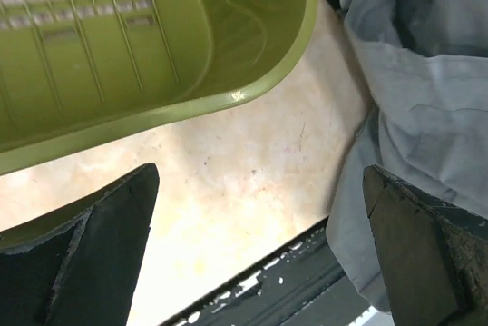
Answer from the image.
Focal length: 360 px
Operator: In the direction the gripper is pointing, how far off is the container at 115,24, in centimeters?
Robot: 17.5 centimetres from the fingertips.
Operator: how far left-right is the container at 115,24 relative to the hand
Report lengths in centimeters.
Robot: Probably 12.3 centimetres to the left.
